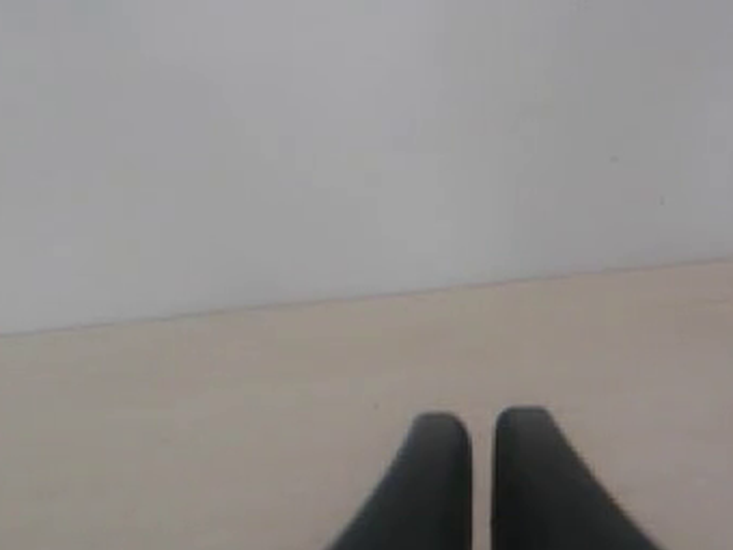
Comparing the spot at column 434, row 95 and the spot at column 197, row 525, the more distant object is the spot at column 434, row 95.
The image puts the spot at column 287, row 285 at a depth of 0.704 m.
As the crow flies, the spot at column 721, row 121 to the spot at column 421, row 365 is 0.235 m.
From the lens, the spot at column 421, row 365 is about 0.608 m away.
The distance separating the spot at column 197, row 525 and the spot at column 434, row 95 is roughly 0.284 m.
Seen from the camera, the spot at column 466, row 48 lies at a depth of 0.621 m.
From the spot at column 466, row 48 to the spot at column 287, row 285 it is 0.197 m.
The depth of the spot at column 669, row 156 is 0.641 m.
